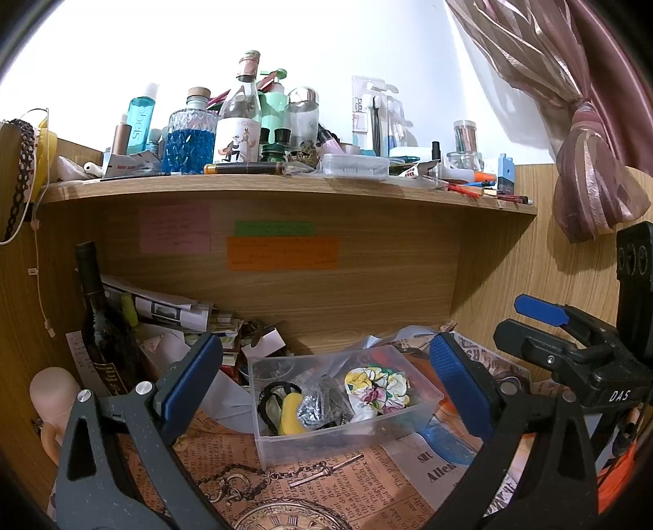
How far does the surface at (415, 268) lie from the point of view of this shot? Measure in inches. Just the number. Answer: 21.3
Which is nearest the camera out of the surface at (508, 217) and the surface at (131, 310)? Answer: surface at (131, 310)
Which object, the surface at (516, 340) or the surface at (187, 348), has more distance to the camera? Answer: surface at (187, 348)
What's the as-the-crow-flies distance from the surface at (508, 217) to the surface at (131, 310)? Measure in inches. Just the number. Answer: 26.5
Find the depth of the surface at (472, 347). Measure in inches. Just the number. Answer: 20.0
What's the range from the camera to the surface at (489, 253)? Measure in inches. Just the number. Answer: 18.3
What is the true 3D distance from the surface at (489, 253) to the surface at (187, 348)? Measure in inches. Just the number. Answer: 23.5
Based on this photo, what's the distance between the surface at (415, 268) and the surface at (472, 347)? Measure in inches. Just the number. Answer: 9.8
